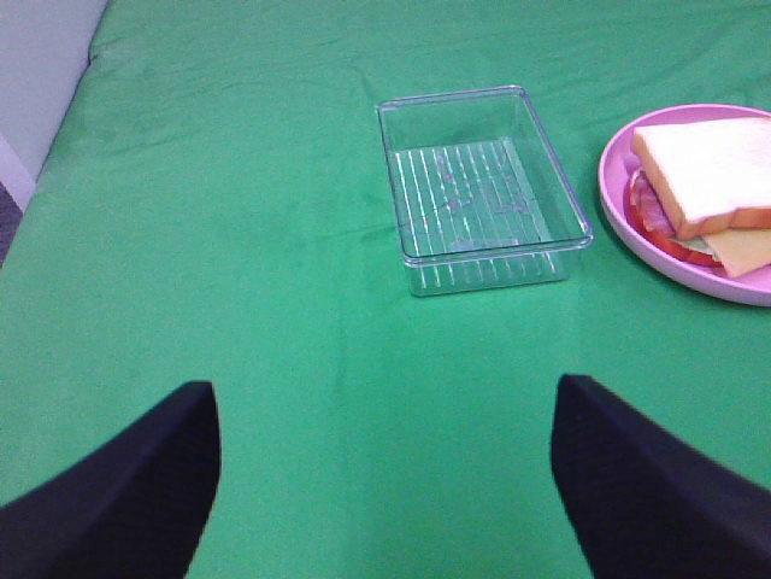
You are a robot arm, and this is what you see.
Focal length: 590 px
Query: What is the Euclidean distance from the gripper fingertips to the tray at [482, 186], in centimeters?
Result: It measures 42 centimeters.
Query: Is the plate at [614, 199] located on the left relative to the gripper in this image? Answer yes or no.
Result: No.
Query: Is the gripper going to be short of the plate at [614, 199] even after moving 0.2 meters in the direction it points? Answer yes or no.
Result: Yes.
